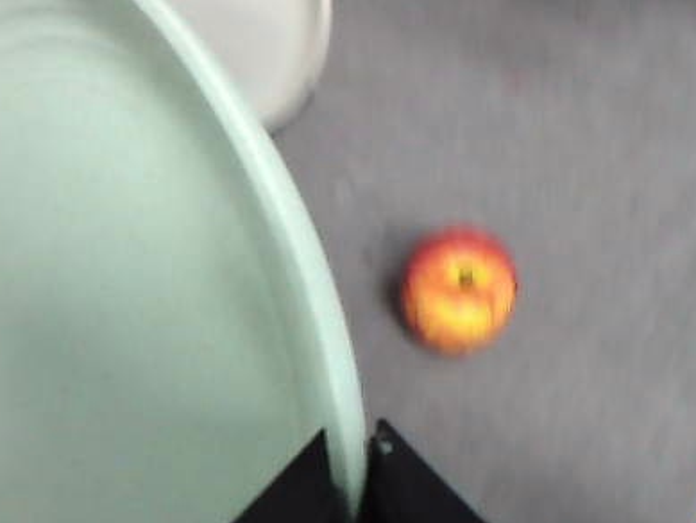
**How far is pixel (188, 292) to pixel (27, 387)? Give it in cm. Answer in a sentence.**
They're about 6.4 cm apart.

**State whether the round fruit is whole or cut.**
Whole

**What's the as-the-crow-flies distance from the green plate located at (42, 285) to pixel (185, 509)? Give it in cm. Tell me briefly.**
Roughly 5.8 cm in a straight line.

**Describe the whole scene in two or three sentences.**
A red and yellow apple, possibly a toy one, sits on a plain grey surface. A large pale green dish fills the left side of the view, with part of a whitish dish visible behind it at the top. Dark gripper fingers appear at the bottom edge, on either side of the green rim.

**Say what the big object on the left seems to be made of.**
Smooth plastic, or possibly ceramic

